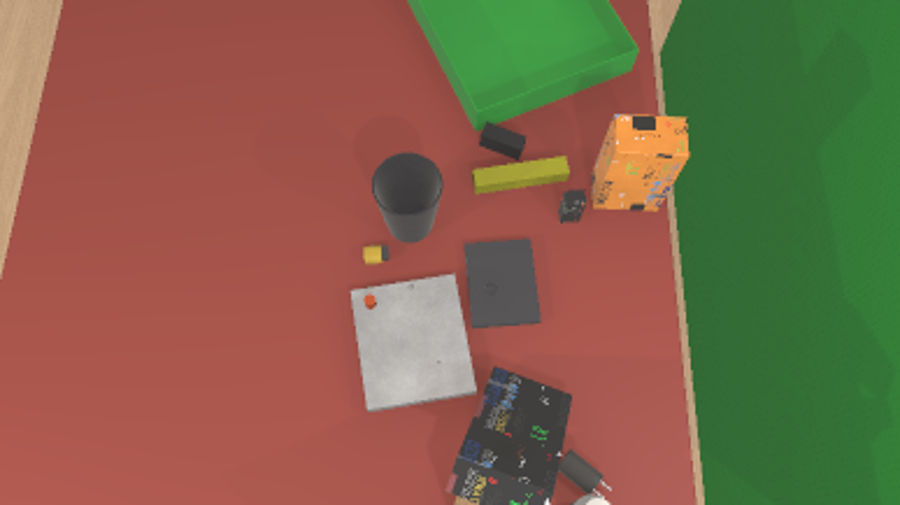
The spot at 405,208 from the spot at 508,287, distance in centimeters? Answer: 17.0
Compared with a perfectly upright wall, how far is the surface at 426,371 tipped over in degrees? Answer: 90
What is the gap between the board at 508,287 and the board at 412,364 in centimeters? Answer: 1.0
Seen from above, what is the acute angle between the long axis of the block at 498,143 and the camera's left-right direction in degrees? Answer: 23
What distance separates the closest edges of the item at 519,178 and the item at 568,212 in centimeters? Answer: 4.0
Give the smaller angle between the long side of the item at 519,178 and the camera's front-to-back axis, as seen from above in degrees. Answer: 79
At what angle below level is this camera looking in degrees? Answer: 69
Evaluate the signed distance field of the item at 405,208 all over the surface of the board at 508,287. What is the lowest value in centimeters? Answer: 4.7
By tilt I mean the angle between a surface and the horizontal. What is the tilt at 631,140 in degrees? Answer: 2
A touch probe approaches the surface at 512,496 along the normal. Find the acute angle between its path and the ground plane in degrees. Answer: 49
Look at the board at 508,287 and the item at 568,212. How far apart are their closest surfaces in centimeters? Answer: 4.8
